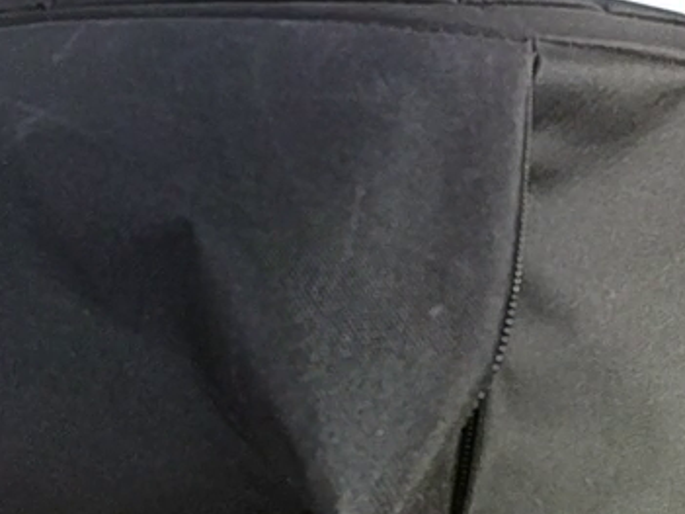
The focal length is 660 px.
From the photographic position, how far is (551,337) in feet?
0.558

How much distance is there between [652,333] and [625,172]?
0.047m

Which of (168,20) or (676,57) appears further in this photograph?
(168,20)

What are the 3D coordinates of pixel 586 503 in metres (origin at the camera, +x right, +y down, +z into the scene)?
(0.066, 0.068, 0.164)

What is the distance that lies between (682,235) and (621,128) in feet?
0.120

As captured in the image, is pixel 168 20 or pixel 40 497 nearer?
pixel 40 497

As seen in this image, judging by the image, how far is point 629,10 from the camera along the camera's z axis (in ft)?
0.520

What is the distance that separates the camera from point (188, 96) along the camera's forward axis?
0.168 m

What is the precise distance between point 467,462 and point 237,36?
0.419 ft

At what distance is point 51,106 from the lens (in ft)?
0.592

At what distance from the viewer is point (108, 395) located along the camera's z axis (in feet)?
0.541

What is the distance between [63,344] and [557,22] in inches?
6.31

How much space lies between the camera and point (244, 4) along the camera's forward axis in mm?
176

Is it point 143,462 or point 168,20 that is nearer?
point 143,462

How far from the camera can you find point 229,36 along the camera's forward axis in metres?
0.170

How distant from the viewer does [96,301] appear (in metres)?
0.173

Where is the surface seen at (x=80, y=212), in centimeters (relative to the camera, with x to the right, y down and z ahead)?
(-7.4, -1.2, 17.5)

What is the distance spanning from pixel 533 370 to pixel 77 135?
5.61 inches

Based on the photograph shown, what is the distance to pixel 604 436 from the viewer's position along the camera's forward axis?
6.66 inches

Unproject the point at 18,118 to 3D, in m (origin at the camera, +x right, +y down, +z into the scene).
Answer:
(-0.100, -0.041, 0.183)

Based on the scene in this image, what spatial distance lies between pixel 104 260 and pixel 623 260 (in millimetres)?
143
